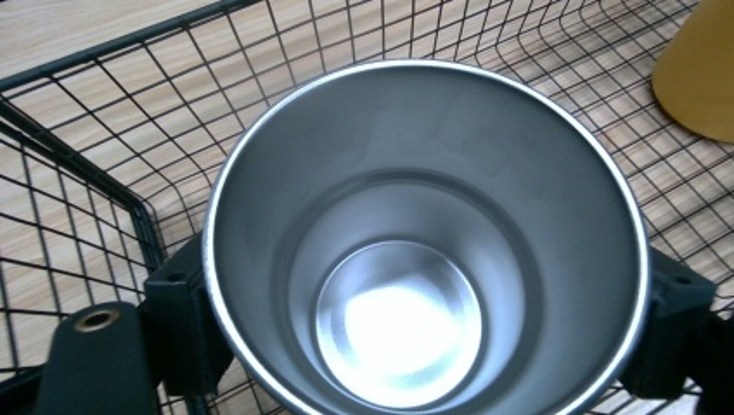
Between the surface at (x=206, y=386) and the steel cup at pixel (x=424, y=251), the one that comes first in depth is the surface at (x=206, y=386).
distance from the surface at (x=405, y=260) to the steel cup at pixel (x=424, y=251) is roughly 0.7 centimetres
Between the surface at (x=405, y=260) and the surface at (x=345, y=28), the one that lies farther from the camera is the surface at (x=345, y=28).
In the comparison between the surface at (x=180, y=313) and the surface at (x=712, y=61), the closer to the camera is the surface at (x=180, y=313).
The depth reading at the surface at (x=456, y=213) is 10.8 centimetres.
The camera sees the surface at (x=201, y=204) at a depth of 16.7 centimetres.
